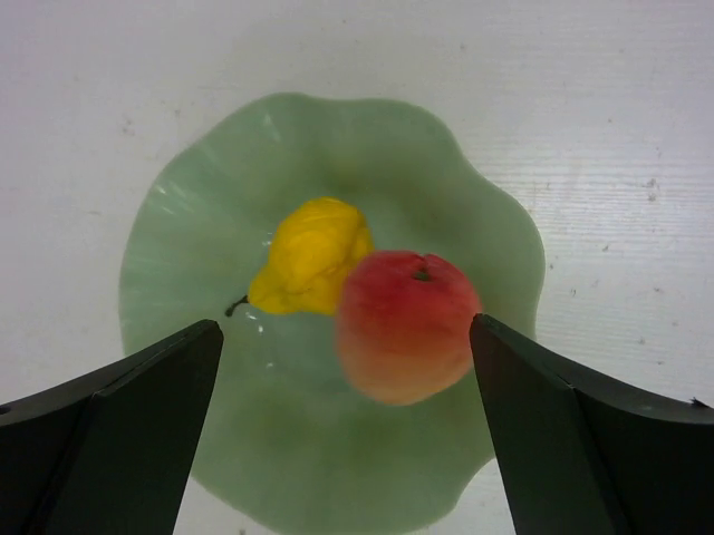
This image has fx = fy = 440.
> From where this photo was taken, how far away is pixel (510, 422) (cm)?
11 cm
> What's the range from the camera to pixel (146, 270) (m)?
0.25 m
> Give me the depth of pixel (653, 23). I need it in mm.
234 mm
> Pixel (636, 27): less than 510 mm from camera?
yes
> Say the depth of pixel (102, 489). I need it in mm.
82 mm
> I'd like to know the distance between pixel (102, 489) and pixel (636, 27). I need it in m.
0.31 m
